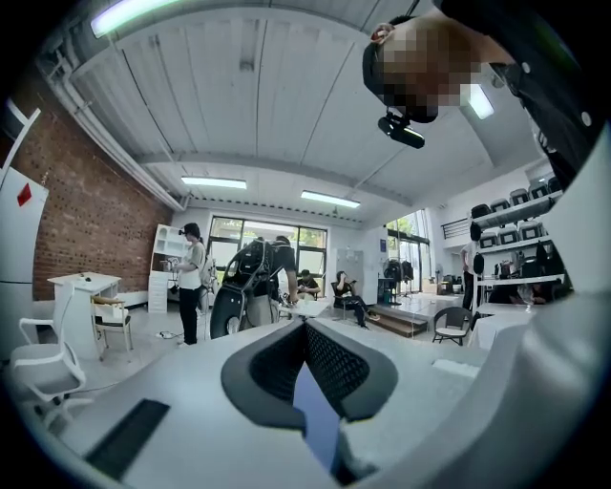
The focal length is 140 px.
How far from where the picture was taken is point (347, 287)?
3296 millimetres

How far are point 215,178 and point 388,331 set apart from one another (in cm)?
436.9

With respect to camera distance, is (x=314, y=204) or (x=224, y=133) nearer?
(x=224, y=133)

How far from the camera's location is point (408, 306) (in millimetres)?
3427

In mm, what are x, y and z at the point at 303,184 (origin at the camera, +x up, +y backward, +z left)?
(1299, -2917, 43)

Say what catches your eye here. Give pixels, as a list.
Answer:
- brick wall (95, 220)

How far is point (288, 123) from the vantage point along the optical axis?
150.7 centimetres

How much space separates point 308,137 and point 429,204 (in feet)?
9.373

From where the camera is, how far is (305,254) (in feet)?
14.825

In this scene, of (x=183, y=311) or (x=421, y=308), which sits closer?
(x=183, y=311)

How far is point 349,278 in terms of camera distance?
3950 millimetres

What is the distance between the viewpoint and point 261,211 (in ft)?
13.083

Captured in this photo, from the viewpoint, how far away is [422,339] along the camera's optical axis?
74.72 inches

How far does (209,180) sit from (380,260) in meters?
5.482

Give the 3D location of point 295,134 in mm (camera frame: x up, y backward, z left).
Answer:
(1517, -1671, 130)

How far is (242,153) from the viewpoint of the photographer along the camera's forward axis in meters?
2.005

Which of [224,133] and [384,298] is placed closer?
[224,133]

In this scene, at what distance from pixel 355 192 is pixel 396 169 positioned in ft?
3.417
